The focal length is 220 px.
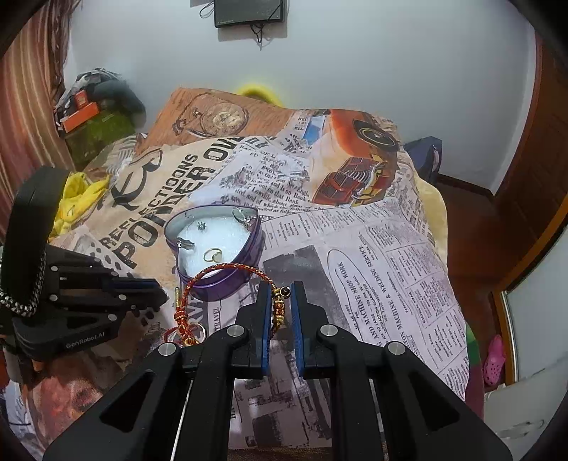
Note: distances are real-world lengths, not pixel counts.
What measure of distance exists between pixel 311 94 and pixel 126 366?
1436 millimetres

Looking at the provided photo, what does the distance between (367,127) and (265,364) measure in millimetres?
660

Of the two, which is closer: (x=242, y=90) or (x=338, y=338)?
(x=338, y=338)

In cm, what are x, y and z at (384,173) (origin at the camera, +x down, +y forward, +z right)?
(-11.6, 36.9, 20.4)

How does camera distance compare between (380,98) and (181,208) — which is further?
(380,98)

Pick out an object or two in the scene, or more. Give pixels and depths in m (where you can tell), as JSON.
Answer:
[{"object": "dark box", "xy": [248, 12]}, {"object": "tin", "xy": [248, 248], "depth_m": 0.196}, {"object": "red-and-gold braided bracelet", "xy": [227, 267]}]

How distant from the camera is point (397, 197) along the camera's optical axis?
1.019 ft

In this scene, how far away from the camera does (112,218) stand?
9.53 inches

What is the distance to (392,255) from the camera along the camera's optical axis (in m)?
0.21

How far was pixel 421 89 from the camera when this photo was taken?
917 millimetres

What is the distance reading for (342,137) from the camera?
1.702ft

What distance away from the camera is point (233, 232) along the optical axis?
22.0 centimetres

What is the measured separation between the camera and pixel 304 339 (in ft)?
0.25

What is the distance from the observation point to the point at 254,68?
1.05m

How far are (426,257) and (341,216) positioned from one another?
0.12 m

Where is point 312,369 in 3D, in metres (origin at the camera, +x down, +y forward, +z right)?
(0.047, 0.066, 0.013)

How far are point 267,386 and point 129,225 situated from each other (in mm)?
252

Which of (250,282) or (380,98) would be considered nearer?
(250,282)
